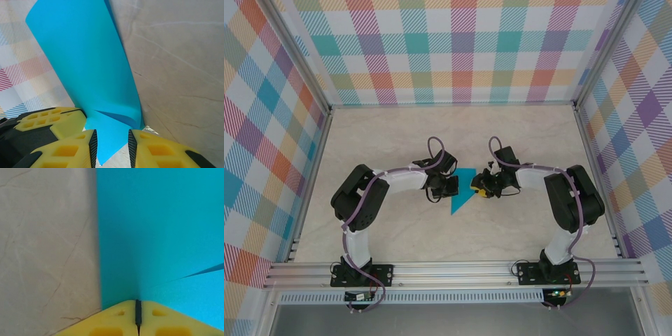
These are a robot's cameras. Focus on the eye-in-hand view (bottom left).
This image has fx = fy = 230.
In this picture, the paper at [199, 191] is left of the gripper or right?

right

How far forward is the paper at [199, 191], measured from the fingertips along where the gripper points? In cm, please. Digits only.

2.0

